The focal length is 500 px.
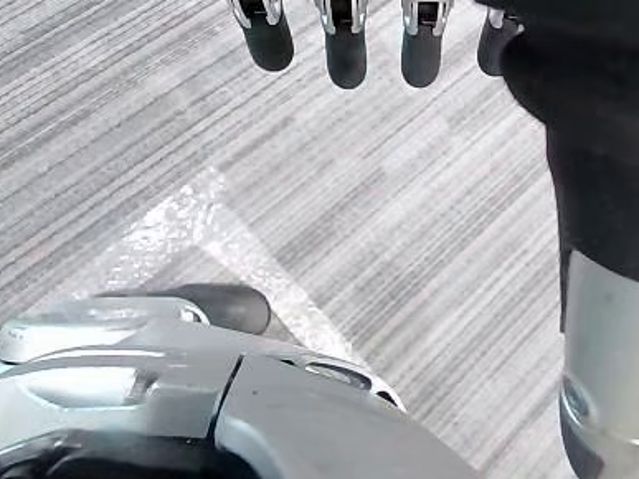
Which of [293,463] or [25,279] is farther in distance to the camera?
[25,279]

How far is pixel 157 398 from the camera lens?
0.455ft

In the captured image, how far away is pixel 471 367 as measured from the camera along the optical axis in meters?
0.580

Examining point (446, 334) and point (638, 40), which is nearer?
point (638, 40)

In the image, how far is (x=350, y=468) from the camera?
0.105 metres

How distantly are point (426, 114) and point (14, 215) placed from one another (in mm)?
449

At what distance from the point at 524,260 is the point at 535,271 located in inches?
0.87

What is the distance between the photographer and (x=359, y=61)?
0.205 metres

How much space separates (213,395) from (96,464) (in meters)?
0.027

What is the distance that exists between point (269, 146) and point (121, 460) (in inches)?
17.15

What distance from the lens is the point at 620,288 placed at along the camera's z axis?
0.061 metres

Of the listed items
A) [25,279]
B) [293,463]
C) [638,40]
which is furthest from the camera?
[25,279]

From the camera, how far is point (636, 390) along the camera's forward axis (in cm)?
7.3

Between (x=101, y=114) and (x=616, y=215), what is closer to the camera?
(x=616, y=215)

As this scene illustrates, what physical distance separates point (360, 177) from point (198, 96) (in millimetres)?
207

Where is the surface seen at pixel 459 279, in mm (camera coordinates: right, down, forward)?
(169, 49, 581)

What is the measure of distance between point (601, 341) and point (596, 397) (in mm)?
14

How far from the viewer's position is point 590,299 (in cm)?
6.7

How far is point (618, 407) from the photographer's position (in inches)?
3.02

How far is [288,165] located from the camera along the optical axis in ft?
1.740

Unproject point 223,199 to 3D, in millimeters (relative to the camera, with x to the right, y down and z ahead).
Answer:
(-103, -46, 577)

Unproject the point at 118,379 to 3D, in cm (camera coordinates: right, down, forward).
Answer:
(-5.2, 3.7, 14.7)

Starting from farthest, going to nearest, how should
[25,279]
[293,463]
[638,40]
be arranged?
1. [25,279]
2. [293,463]
3. [638,40]
